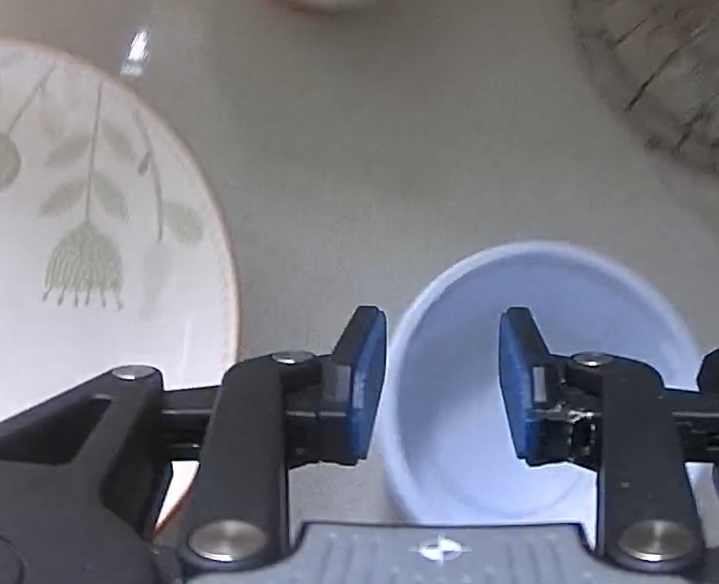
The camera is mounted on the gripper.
[request] If I'm looking through this camera, how far away is point (305, 322)? Roughly is fine. Answer in a sentence.
[reply] It's roughly 277 mm from the lens.
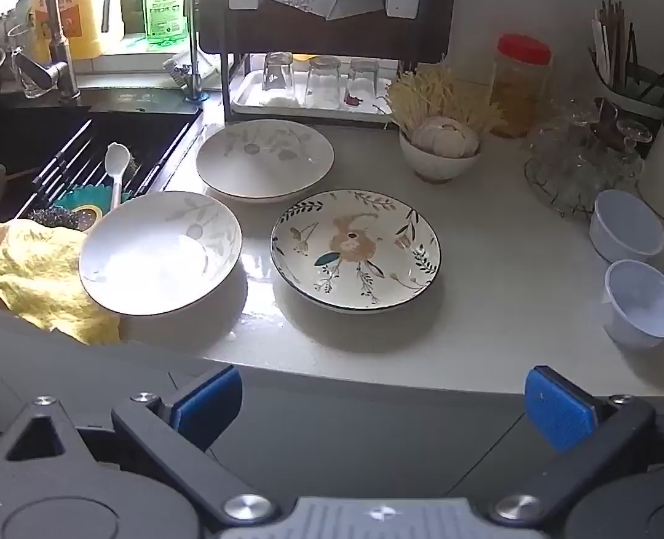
[request] If I'm looking through this camera, how far away is point (343, 36)? Roughly is fine. Answer in a sentence.
[reply] It's roughly 654 mm from the lens.
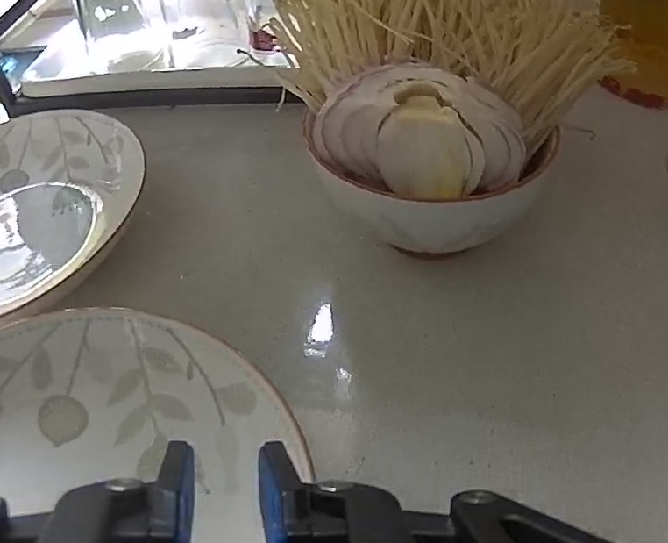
[request] If I'm looking through this camera, how far away is point (106, 124)? Roughly is fine. Answer in a sentence.
[reply] It's roughly 368 mm from the lens.
